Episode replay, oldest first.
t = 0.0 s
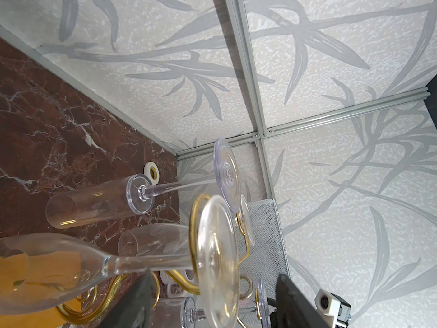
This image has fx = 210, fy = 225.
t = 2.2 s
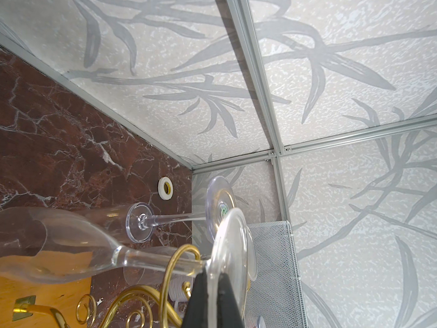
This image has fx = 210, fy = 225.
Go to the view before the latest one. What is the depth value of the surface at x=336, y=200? Roughly 29.9 inches.
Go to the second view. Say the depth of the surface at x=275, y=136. Roughly 27.8 inches.
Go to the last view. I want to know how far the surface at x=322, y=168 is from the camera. Roughly 31.6 inches.
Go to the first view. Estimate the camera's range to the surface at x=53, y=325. Roughly 12.5 inches.
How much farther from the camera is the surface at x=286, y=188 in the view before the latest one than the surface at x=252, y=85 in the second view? 11.2 inches.
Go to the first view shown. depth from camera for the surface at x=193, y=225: Roughly 4.5 inches.
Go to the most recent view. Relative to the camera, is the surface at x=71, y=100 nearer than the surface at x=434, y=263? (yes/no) Yes.
